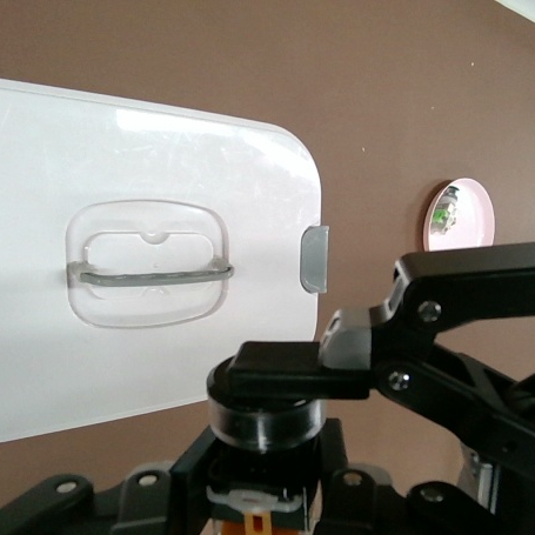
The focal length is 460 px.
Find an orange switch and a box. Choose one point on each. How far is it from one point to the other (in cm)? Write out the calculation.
Orange switch: pixel (259, 530), depth ~ 12.7 cm
Box: pixel (26, 316), depth ~ 30.7 cm
Difference in the image plane ~ 18.1 cm
Depth difference = 30.7 - 12.7 = 18.0 cm
Distance = sqrt(difference in the image plane**2 + depth difference**2) = sqrt(18.1**2 + 18.0**2) = 25.5 cm
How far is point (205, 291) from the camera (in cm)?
38.4
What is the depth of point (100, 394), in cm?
34.5
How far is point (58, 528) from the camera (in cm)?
9.9
